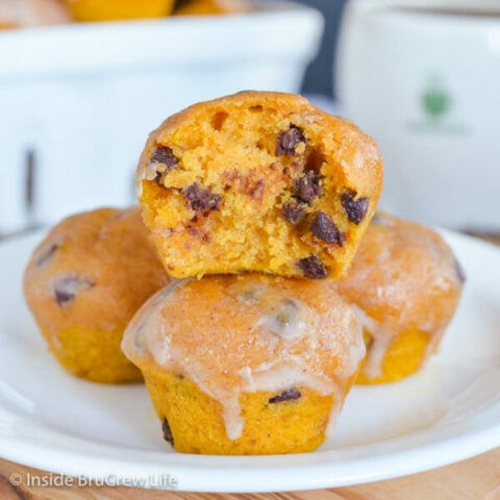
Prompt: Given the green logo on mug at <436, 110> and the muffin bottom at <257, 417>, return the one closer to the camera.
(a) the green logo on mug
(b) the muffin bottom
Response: b

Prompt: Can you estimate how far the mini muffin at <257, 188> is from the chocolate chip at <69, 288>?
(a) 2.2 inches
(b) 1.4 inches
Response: a

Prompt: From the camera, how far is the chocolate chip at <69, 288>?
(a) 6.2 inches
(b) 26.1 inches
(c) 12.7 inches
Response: c

